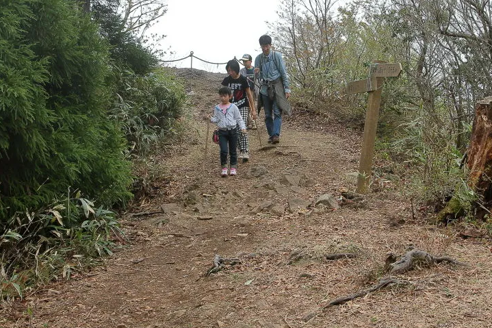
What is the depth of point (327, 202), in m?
6.918
